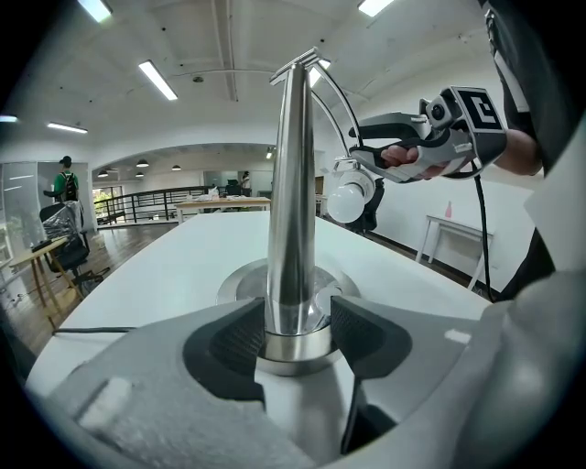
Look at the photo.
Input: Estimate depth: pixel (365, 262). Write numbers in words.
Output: One foot
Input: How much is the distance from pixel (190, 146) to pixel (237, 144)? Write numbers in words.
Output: Four feet
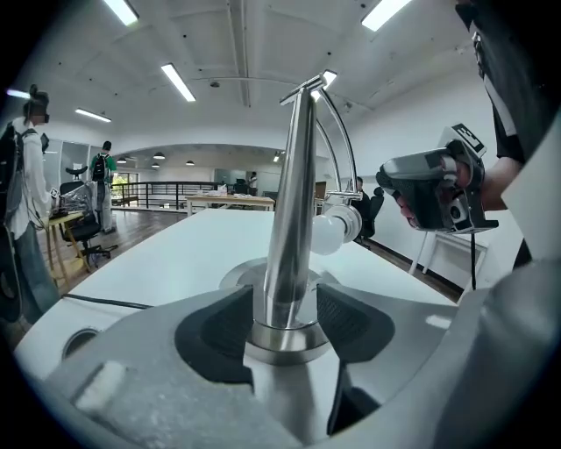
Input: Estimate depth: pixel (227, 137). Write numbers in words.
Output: Eleven feet
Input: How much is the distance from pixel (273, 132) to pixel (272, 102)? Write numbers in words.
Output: Three feet
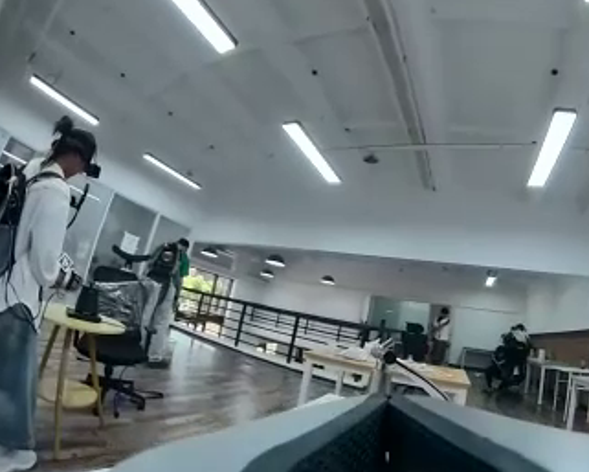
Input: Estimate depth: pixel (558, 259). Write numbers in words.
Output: Nine feet
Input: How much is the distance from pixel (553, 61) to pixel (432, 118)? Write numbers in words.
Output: Five feet
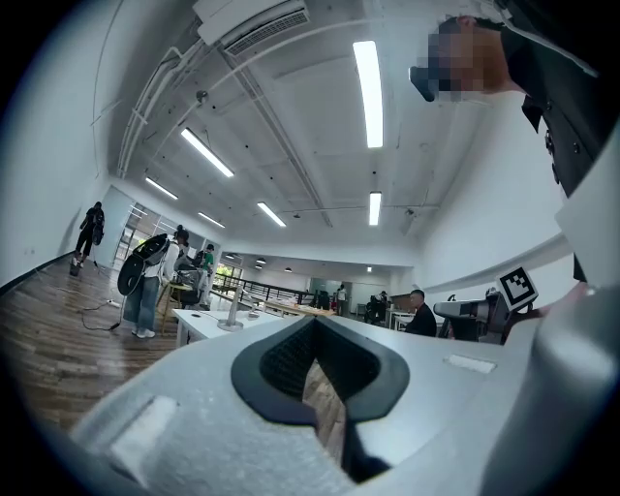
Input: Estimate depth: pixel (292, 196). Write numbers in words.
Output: Fourteen feet
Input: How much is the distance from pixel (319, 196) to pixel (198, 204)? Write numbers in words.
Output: Seventeen feet
